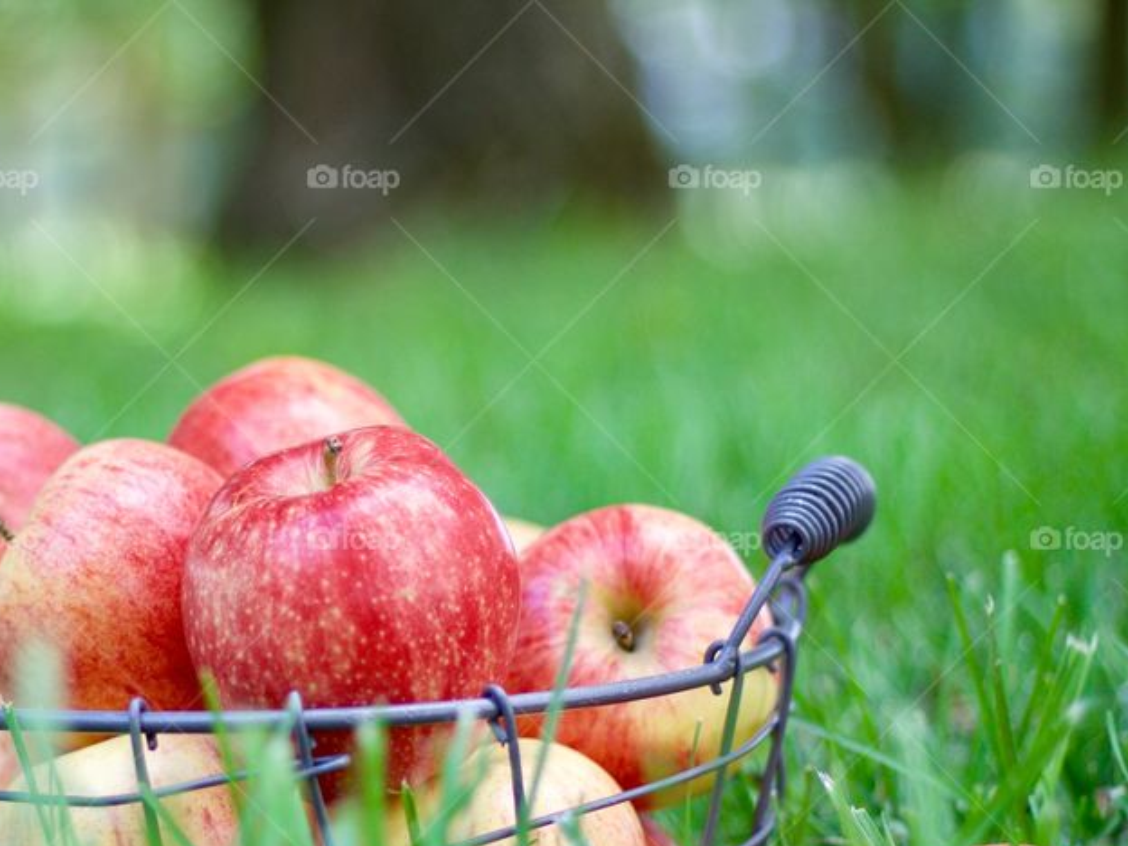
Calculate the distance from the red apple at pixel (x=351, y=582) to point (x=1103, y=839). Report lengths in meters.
0.209 m.

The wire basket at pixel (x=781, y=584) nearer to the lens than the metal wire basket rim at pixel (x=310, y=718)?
Nope.

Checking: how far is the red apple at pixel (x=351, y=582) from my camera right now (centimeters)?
52.2 cm.

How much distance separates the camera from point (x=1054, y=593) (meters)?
0.720 m.

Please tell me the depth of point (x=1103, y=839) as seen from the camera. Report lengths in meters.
0.584 m.

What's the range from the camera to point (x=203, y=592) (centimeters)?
53.3 cm.

